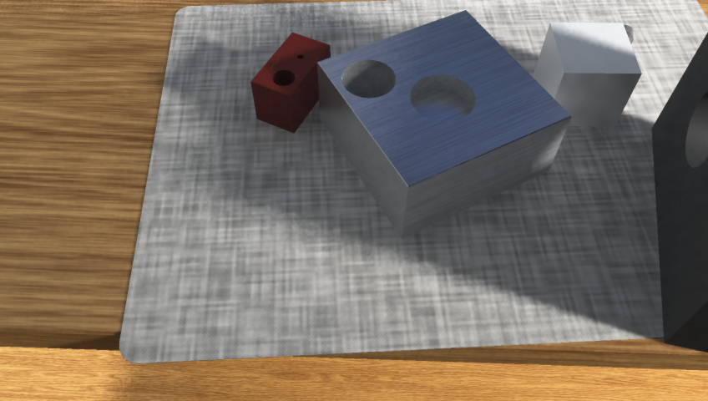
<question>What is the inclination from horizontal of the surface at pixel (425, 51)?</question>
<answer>0°</answer>
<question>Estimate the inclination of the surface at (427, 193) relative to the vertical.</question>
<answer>0°</answer>
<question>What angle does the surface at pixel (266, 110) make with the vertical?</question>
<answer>0°</answer>
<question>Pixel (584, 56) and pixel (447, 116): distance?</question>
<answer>5 inches</answer>
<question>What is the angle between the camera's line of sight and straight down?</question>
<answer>36°</answer>
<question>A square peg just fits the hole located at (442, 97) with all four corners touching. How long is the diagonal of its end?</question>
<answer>2 inches</answer>
